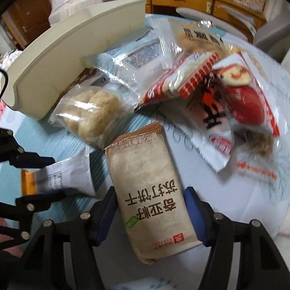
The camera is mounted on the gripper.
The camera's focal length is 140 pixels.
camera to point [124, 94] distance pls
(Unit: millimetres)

approximately 168 mm

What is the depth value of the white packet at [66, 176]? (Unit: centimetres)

approximately 11.9 cm

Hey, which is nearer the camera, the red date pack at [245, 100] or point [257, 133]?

the red date pack at [245, 100]

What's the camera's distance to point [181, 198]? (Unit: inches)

approximately 4.3 in

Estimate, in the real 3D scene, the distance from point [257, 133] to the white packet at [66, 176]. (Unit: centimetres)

approximately 19.9 cm

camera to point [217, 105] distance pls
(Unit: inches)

approximately 3.7 in

